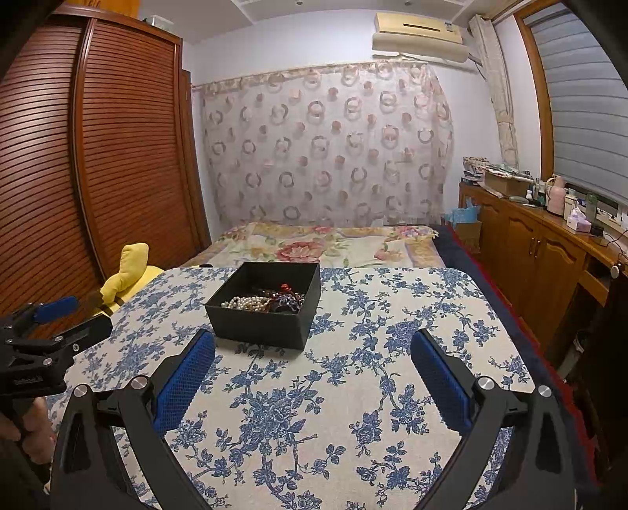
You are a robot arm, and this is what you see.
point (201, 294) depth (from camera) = 418 millimeters
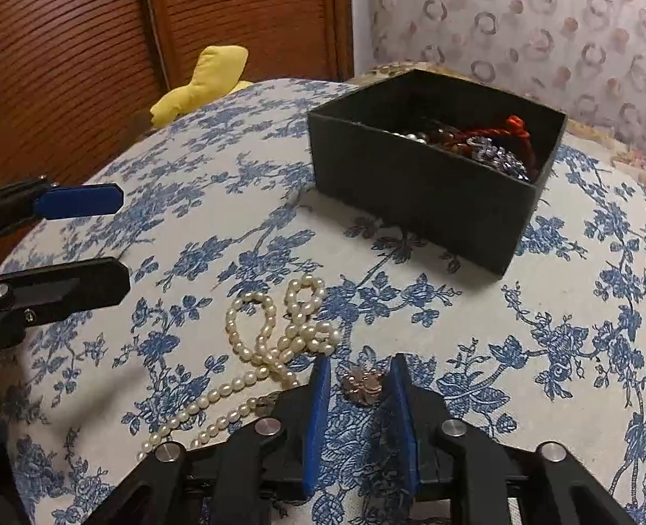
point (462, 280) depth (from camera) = 152 millimeters
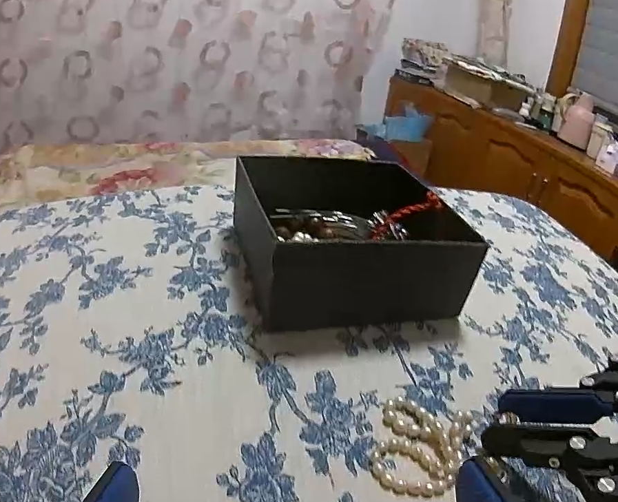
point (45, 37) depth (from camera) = 1492 millimeters
